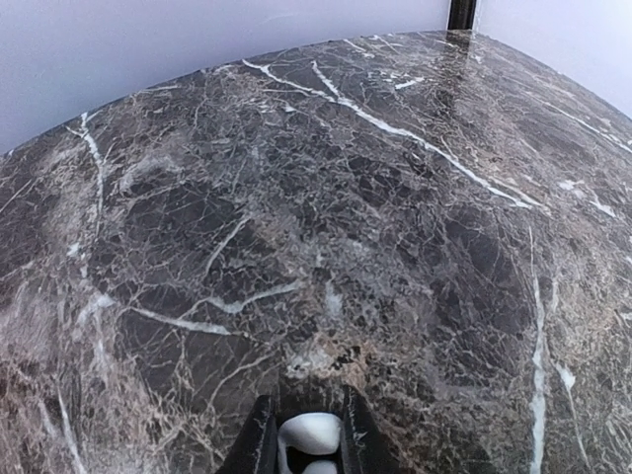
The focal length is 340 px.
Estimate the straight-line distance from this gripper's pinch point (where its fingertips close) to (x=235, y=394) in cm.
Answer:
2.6

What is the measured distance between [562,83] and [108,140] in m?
0.45

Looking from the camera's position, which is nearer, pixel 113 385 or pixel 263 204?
pixel 113 385

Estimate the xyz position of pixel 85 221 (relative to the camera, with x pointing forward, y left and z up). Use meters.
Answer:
(0.159, 0.122, 0.009)

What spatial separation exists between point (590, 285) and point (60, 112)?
43.4 cm

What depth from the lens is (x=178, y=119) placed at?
22.2cm

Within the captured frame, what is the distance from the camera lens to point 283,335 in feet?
0.38

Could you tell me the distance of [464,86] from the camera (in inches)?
9.87

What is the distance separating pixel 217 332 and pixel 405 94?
21.5 centimetres

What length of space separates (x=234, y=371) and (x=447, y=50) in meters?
0.38

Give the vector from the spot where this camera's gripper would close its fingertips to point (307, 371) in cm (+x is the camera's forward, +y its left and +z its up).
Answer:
(1.4, 0.0, 0.7)

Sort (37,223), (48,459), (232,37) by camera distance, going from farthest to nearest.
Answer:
(232,37) > (37,223) > (48,459)

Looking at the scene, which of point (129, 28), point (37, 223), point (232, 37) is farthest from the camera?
point (232, 37)

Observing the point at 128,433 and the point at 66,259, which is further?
the point at 66,259

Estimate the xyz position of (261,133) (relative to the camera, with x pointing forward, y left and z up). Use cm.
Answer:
(20.1, 2.8, 6.4)

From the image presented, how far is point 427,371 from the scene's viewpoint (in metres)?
0.10

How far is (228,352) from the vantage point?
11.3cm

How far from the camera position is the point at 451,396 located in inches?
3.87

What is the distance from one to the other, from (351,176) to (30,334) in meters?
0.18

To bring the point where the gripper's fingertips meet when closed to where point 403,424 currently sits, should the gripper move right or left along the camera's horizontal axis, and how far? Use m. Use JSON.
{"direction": "right", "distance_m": 0.031}

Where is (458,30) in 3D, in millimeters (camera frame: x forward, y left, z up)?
(387, -217, 296)

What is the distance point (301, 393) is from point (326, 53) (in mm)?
303

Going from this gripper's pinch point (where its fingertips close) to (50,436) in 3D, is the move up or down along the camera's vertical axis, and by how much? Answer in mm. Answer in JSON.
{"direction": "down", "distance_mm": 23}

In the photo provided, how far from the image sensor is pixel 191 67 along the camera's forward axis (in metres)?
0.32

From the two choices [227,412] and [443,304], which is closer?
[227,412]

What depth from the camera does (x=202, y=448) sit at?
9.0 centimetres

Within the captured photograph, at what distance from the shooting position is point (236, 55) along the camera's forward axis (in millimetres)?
337
